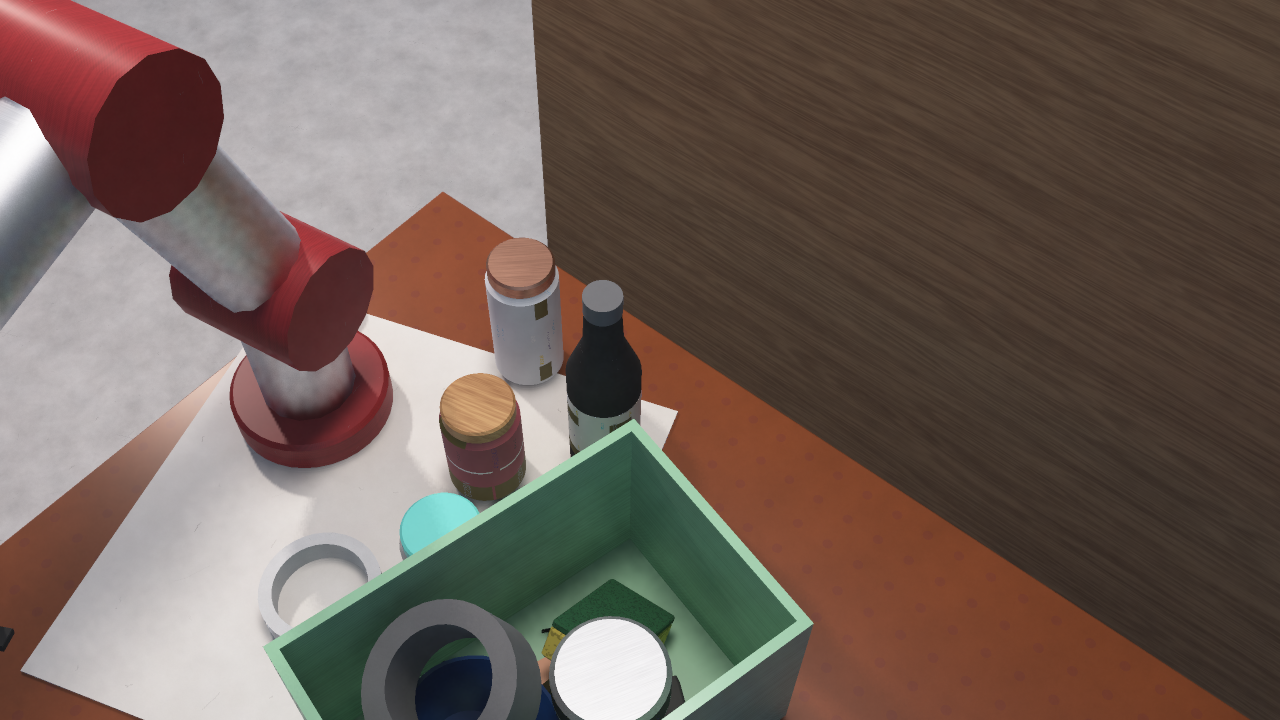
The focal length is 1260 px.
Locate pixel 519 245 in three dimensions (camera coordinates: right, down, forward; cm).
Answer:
(-10.1, -9.6, 106.4)

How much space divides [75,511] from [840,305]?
28.48 inches

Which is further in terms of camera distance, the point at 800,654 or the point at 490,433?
the point at 490,433

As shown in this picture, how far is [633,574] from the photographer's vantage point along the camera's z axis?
103.9 cm

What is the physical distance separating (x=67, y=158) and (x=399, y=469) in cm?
46.6

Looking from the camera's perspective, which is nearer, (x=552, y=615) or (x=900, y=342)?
(x=552, y=615)

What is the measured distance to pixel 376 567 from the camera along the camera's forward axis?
40.01 inches

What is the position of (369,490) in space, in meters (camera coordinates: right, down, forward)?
(-0.232, 0.112, 1.085)

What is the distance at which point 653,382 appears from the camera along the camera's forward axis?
1.16m

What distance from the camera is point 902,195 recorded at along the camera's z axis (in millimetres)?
1093

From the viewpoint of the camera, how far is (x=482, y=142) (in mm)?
2344

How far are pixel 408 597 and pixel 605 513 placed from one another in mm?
179

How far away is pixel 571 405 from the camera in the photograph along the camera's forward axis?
3.301ft

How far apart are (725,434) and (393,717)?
0.42 m

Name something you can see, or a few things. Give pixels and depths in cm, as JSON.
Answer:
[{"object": "bottle", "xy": [601, 370], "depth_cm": 96.0}, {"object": "jar", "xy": [482, 436], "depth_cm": 99.7}]

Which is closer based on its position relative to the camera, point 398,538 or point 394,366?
point 398,538

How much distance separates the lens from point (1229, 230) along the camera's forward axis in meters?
0.90

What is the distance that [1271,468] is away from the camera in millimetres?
1018
